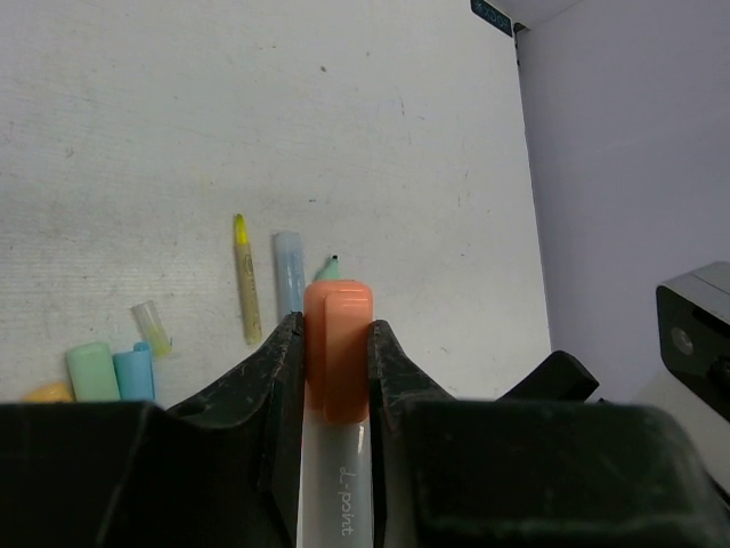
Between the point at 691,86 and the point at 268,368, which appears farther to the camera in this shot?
the point at 691,86

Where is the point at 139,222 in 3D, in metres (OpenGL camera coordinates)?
(-0.156, 0.041, -0.321)

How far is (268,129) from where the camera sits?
15.72 inches

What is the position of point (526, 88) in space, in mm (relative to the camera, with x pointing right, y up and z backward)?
(291, 324, -760)

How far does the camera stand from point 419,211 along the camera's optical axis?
0.514 meters

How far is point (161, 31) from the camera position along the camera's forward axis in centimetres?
34.7

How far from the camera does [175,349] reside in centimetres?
32.6

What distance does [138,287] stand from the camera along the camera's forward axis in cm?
31.5

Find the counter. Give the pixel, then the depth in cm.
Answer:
(342, 114), 45.7 cm

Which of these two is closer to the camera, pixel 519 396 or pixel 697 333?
pixel 697 333

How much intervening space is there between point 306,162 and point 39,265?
0.759ft

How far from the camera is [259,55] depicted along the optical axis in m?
0.402

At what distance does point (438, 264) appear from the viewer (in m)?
0.524

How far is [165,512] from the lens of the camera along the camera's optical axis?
0.049m

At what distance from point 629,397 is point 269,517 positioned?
27.58 inches

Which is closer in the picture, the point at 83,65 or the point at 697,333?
the point at 697,333

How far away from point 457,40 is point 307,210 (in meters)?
0.372

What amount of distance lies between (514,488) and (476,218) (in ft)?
1.897
